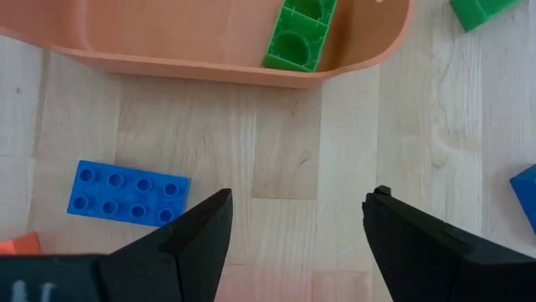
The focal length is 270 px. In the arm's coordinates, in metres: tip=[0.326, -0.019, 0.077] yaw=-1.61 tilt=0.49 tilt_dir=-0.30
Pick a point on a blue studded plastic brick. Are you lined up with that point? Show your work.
Blue studded plastic brick: pixel (121, 194)
Going straight down, the gripper lands at: (267, 191)
Gap right in the image ≈ -0.088 m
Gap up in the image ≈ -0.001 m
Image right, in the arm's axes = (cos(yaw), sin(yaw)) = (cos(-1.61), sin(-1.61)) = (-0.039, -0.999)
Image up, in the arm's axes = (-sin(yaw), cos(yaw)) = (0.999, -0.039)
Move = gap right × image right + gap up × image up = -0.088 × (-0.039, -0.999) + (-0.001) × (0.999, -0.039) = (0.002, 0.088) m
Target = tip + move = (0.326, -0.019) + (0.002, 0.088) = (0.328, 0.069) m
Length of the move = √(0.002² + 0.088²) = 0.088 m
Lined up (within 0.02 m)? 0.088 ≥ 0.02, so no
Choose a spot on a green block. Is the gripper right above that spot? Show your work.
Green block: pixel (298, 59)
Going straight down, the gripper lands at: (267, 191)
Gap right in the image ≈ 0.016 m
Gap up in the image ≈ 0.084 m
Image right, in the arm's axes = (cos(yaw), sin(yaw)) = (cos(-1.61), sin(-1.61)) = (-0.039, -0.999)
Image up, in the arm's axes = (-sin(yaw), cos(yaw)) = (0.999, -0.039)
Move = gap right × image right + gap up × image up = 0.016 × (-0.039, -0.999) + 0.084 × (0.999, -0.039) = (0.083, -0.019) m
Target = tip + move = (0.326, -0.019) + (0.083, -0.019) = (0.409, -0.038) m
Length of the move = √(0.083² + (-0.019)²) = 0.085 m
Lined up (within 0.02 m)? 0.085 ≥ 0.02, so no
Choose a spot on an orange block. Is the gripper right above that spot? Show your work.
Orange block: pixel (23, 246)
Going straight down, the gripper lands at: (267, 191)
Gap right in the image ≈ -0.144 m
Gap up in the image ≈ -0.031 m
Image right, in the arm's axes = (cos(yaw), sin(yaw)) = (cos(-1.61), sin(-1.61)) = (-0.039, -0.999)
Image up, in the arm's axes = (-sin(yaw), cos(yaw)) = (0.999, -0.039)
Move = gap right × image right + gap up × image up = -0.144 × (-0.039, -0.999) + (-0.031) × (0.999, -0.039) = (-0.025, 0.145) m
Target = tip + move = (0.326, -0.019) + (-0.025, 0.145) = (0.301, 0.126) m
Length of the move = √((-0.025)² + 0.145²) = 0.147 m
Lined up (within 0.02 m)? 0.147 ≥ 0.02, so no
